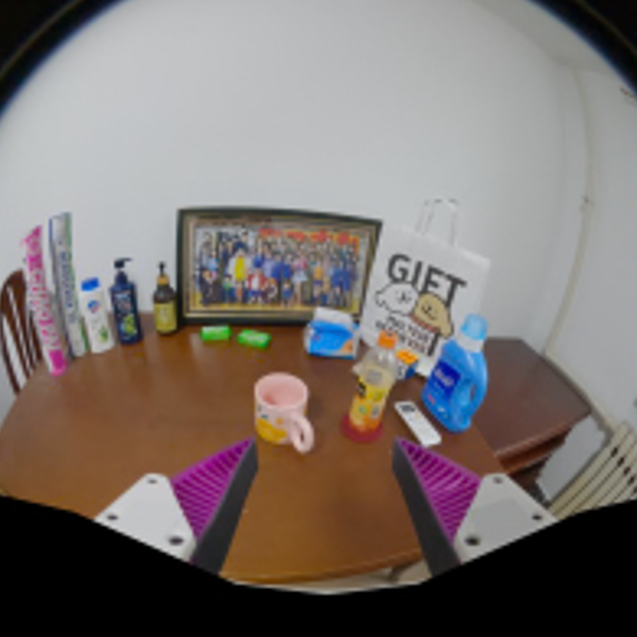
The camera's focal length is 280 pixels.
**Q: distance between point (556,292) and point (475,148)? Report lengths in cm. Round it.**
The distance is about 85 cm.

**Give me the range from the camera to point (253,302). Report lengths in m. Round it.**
Approximately 0.86 m.

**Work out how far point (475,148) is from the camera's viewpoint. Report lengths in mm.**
807 mm from the camera.

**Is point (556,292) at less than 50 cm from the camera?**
No

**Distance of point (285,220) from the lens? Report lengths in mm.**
It's 811 mm away.

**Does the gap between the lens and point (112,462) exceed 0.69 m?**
No

